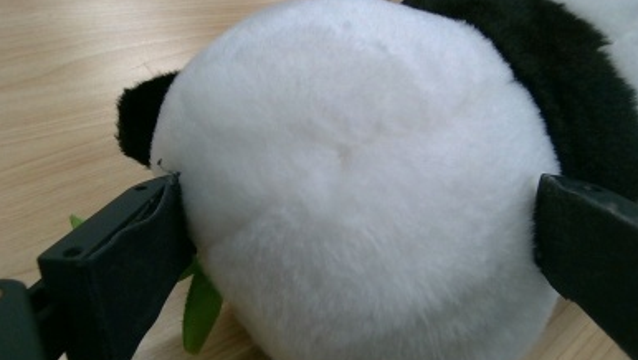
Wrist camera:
What is the depth value of the spot at (253, 2)? Round it.
about 31 cm
hey which is further back, the spot at (176, 306) or the spot at (192, 217)
the spot at (176, 306)
I'm wondering how far the spot at (35, 217) is from the spot at (247, 236). Round it.
about 13 cm
For the spot at (35, 217) and the spot at (247, 236), which is farther from the camera?
the spot at (35, 217)
closer one? the spot at (338, 260) / the spot at (579, 50)
the spot at (338, 260)
Not the pixel distance, the real one: how far is the spot at (192, 217) from the spot at (253, 2)? Round it.
about 28 cm
